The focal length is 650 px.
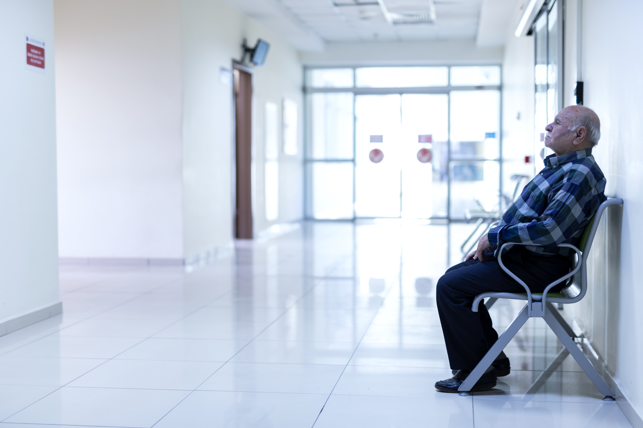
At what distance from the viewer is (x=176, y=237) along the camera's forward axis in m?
6.88

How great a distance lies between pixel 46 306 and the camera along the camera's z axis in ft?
14.4

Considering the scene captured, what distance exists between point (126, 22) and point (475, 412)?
18.5ft

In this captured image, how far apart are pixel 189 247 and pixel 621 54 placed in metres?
5.16

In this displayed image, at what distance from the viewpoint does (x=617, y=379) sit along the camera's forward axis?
9.04ft

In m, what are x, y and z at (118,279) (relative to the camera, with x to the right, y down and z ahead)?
(-1.87, 0.60, 6.02)

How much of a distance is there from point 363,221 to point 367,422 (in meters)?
10.3

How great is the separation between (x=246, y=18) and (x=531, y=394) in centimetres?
732

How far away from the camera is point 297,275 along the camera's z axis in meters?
6.14

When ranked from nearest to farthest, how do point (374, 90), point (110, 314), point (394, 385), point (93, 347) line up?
point (394, 385), point (93, 347), point (110, 314), point (374, 90)

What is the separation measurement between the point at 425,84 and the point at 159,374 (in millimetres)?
10357

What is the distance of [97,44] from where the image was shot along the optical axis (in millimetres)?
6812

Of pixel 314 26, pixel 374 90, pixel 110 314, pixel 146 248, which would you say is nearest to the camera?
pixel 110 314

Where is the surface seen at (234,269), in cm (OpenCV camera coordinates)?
(-88, 57, 660)

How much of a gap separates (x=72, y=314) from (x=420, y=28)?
318 inches

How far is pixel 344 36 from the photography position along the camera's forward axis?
11617mm

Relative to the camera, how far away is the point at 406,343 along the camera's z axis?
3697 mm

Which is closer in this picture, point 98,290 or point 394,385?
point 394,385

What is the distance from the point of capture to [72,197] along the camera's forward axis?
7.01 meters

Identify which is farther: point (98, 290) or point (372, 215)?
point (372, 215)

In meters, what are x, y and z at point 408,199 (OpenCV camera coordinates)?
(1.69, -0.27, 12.73)

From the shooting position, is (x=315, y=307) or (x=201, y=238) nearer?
(x=315, y=307)

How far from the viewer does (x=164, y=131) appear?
6832 millimetres
